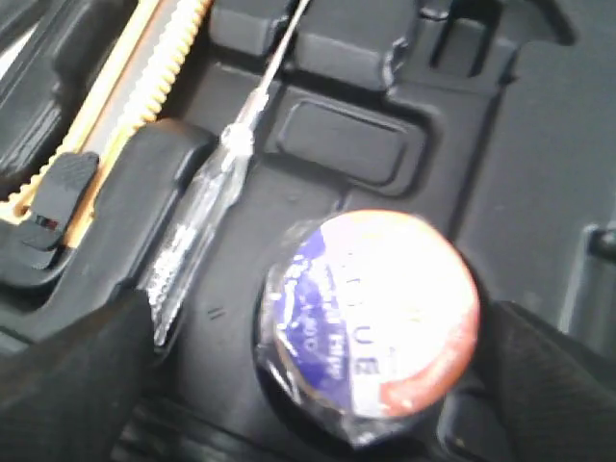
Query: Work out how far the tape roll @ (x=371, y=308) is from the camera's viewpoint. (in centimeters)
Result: 10.3
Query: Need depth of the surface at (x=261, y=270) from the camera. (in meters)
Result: 0.134
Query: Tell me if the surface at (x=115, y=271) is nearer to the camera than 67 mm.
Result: No.
